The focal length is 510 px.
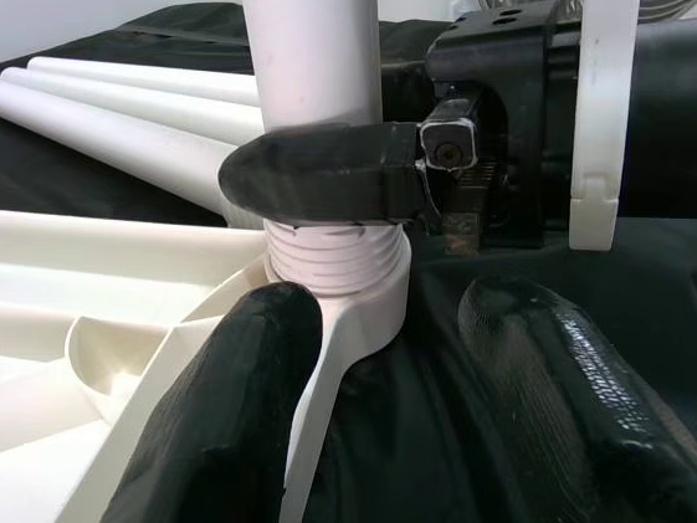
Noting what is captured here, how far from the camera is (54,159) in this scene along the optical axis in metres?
0.350

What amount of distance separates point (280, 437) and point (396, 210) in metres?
0.071

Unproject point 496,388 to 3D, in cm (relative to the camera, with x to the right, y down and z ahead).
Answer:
(2.4, 2.1, 8.3)

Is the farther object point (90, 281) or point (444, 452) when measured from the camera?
point (90, 281)

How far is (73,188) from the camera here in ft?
1.040

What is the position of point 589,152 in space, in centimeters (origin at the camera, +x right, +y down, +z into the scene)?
(5.1, -2.3, 10.7)

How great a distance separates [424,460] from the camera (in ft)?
0.540

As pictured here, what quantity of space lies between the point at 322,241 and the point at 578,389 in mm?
108

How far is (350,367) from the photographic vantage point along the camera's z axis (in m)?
0.198

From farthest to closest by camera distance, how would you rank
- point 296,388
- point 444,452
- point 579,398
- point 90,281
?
point 90,281 → point 444,452 → point 296,388 → point 579,398

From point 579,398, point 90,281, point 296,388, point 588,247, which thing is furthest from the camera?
point 90,281

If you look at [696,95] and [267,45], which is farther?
[267,45]

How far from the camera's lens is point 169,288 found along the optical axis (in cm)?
23.0

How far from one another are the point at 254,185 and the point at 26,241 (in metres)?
0.160

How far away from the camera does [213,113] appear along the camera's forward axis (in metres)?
0.320

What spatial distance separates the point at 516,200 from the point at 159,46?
58.0 cm

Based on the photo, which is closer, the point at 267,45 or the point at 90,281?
the point at 267,45

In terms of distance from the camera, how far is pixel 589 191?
0.367 ft

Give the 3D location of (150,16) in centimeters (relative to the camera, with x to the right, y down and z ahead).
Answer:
(-26.0, -32.3, 66.7)

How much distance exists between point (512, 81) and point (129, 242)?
0.597 ft

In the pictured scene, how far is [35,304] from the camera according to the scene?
22.9 centimetres

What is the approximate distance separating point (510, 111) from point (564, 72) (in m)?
0.013

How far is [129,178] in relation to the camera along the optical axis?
315 mm
